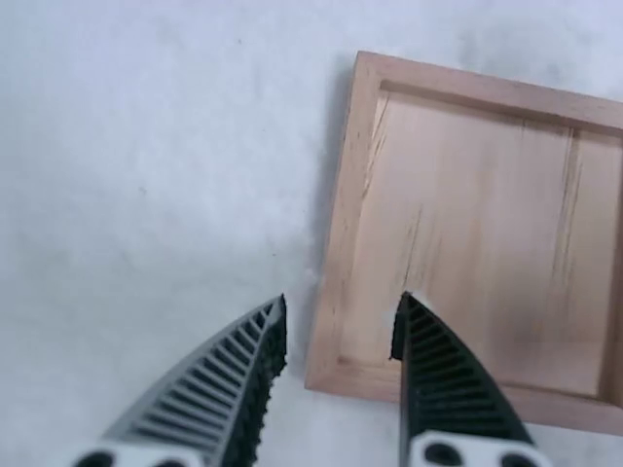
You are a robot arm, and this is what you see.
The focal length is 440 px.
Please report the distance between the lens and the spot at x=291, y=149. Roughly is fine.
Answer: 15 cm
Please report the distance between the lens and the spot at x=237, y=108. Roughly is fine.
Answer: 15 cm
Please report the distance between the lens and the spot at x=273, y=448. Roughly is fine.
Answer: 15 cm
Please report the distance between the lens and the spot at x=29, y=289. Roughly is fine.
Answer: 15 cm
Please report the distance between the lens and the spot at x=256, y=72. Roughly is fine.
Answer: 15 cm
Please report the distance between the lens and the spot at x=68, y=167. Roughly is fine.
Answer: 15 cm
